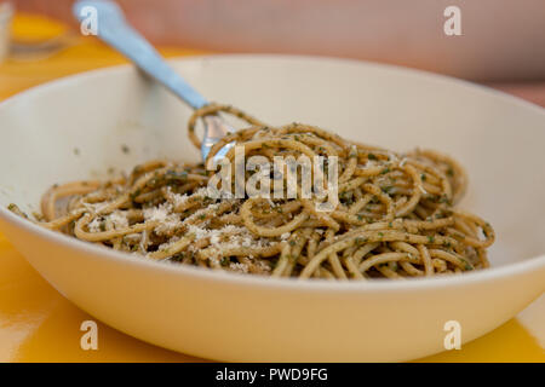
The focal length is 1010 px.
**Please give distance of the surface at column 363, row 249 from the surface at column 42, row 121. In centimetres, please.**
Roughly 14.2cm

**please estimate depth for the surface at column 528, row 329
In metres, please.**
Roughly 0.326m

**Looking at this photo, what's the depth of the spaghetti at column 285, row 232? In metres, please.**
Roughly 0.337m

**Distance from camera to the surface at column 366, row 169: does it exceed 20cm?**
Yep

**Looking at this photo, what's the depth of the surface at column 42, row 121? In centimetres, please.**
Roughly 39.6cm

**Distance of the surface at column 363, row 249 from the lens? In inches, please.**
Roughly 13.4in

